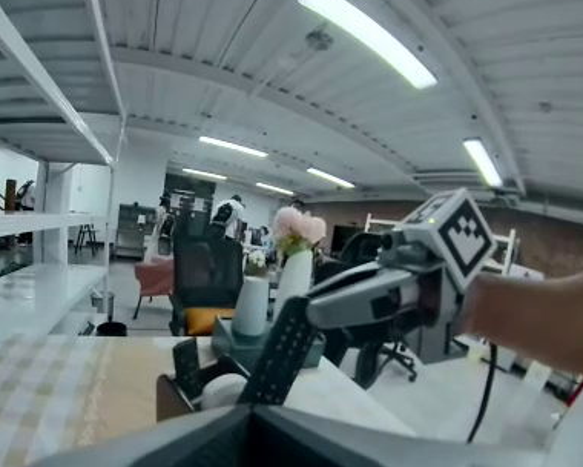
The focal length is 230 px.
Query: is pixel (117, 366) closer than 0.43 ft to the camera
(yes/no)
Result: No.
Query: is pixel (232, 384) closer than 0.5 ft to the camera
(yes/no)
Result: No.
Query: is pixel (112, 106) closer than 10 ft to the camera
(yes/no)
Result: Yes.
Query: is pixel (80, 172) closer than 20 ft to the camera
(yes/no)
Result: Yes.
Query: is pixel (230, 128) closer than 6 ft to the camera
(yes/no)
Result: No.
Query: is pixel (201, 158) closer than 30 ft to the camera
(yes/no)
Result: Yes.
